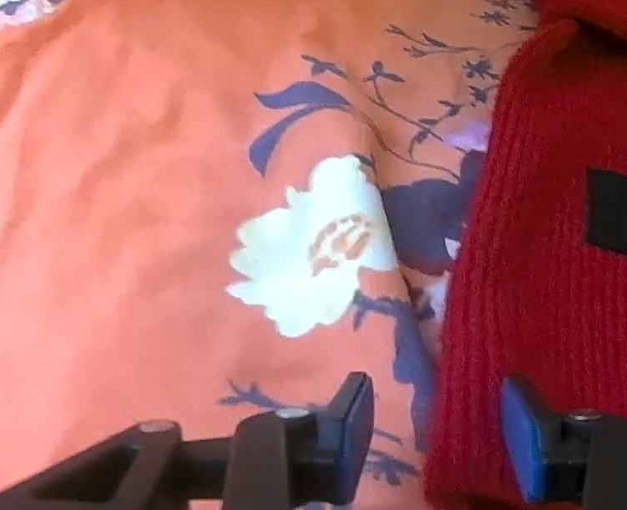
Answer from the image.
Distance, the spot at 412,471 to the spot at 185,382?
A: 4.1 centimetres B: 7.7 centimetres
B
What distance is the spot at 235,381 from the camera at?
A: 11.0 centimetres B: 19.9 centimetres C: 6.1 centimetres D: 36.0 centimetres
B
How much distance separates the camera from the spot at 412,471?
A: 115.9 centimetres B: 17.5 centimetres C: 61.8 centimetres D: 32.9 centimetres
B
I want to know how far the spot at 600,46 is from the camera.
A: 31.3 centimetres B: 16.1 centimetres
A
